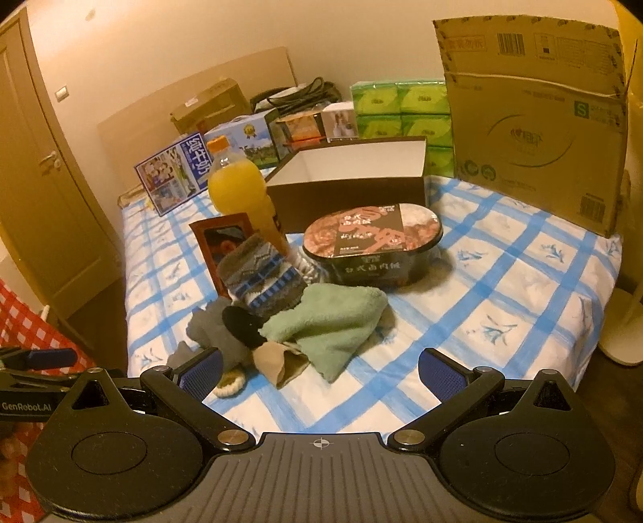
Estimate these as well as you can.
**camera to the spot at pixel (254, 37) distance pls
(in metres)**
Roughly 1.505 metres from the viewpoint.

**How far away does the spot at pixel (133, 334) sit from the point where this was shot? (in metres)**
0.523 metres, roughly.

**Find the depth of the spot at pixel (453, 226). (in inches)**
Around 20.7 inches.

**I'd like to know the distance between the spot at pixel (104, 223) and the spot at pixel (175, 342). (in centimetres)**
approx 161.4 centimetres

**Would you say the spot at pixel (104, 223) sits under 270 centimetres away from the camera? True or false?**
true

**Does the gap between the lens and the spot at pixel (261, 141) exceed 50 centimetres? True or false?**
true

